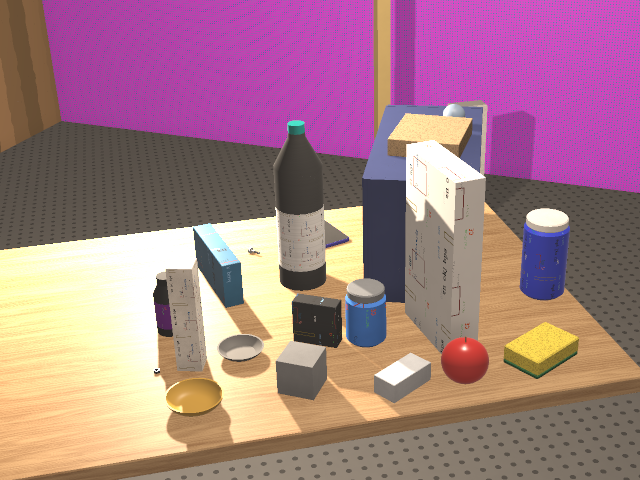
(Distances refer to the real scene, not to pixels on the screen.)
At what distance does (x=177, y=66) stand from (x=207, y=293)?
314.0 cm

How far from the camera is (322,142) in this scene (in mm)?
4574

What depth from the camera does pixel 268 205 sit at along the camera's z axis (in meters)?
4.07

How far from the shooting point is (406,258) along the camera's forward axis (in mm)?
1626

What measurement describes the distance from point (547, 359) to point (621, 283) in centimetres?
202.0

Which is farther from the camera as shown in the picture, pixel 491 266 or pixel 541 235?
pixel 491 266

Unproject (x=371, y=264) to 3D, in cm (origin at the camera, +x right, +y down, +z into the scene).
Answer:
(9.1, 4.3, 168.8)

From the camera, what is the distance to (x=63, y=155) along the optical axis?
4686mm

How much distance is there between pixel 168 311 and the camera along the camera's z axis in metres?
1.61

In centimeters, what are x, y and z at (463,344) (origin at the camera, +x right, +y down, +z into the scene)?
(22.0, 16.0, 146.0)

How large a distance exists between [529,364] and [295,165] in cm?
52.1

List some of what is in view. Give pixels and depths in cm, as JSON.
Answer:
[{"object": "bottle", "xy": [300, 212], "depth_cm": 169.2}, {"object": "jar", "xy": [365, 312], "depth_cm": 154.8}]

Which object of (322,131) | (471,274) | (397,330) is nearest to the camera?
(471,274)

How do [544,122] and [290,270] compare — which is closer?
[290,270]

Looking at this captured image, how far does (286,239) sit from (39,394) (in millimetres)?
506

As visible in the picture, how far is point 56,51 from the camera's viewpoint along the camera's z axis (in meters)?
4.97

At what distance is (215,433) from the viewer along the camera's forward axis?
1393mm

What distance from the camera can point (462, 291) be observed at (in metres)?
1.48
